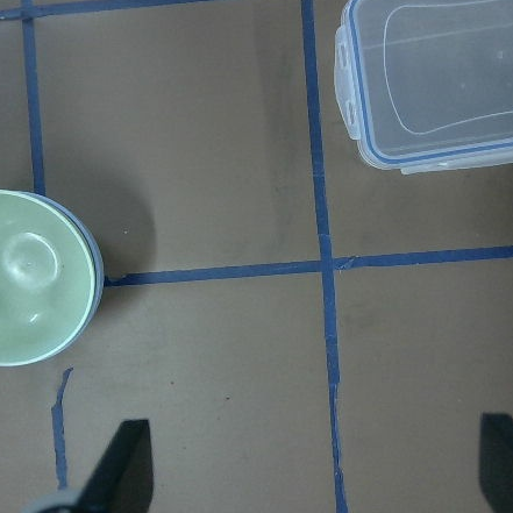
**my fingertips and the green bowl at (5, 265), less than 0.2 meters apart? (yes/no)**
No

